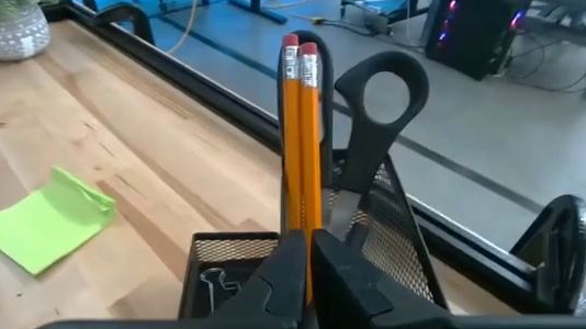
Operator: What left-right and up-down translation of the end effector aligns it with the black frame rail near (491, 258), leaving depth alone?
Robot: right by 5.3 in / down by 3.0 in
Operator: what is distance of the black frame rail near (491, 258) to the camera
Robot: 9.4 in
